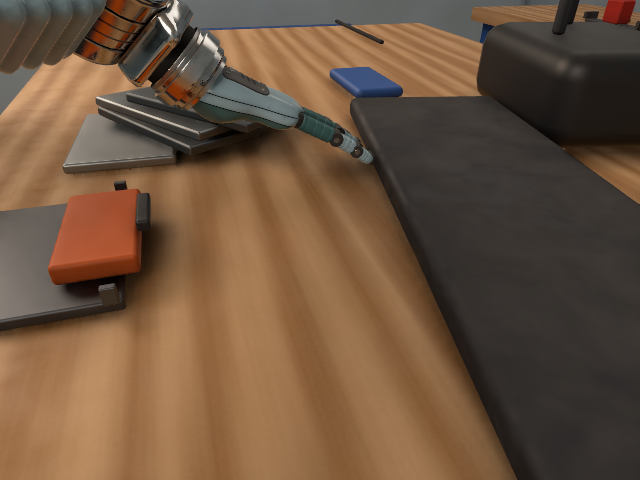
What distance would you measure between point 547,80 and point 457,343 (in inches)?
13.45

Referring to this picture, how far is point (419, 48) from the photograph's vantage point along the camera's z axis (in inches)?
36.89

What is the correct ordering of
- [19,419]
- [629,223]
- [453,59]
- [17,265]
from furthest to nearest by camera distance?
1. [453,59]
2. [629,223]
3. [17,265]
4. [19,419]

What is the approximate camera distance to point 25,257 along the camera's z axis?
0.996 feet

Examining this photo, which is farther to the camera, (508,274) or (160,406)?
(508,274)

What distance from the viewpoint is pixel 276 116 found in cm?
37.5

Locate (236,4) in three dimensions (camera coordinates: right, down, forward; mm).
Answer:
(-426, -1202, 2368)

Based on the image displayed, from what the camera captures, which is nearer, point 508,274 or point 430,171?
point 508,274

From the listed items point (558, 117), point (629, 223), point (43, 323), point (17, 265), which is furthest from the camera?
point (558, 117)

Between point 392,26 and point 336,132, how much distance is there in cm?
89.9

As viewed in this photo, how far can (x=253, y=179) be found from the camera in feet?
1.389

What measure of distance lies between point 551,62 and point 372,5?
7.839ft

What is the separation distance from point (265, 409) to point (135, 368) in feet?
0.239

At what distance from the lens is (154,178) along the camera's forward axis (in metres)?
0.422

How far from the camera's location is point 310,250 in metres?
0.329

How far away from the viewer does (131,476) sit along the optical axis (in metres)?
0.190

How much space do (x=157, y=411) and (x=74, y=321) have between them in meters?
0.088

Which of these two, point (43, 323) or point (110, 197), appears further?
point (110, 197)

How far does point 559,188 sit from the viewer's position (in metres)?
0.362

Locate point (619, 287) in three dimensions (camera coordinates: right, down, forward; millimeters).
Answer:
(168, 27, 260)

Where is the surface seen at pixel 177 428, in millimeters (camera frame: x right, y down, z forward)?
(-64, 85, 209)

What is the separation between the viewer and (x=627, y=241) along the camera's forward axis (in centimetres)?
30.0

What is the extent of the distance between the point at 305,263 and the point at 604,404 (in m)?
0.185
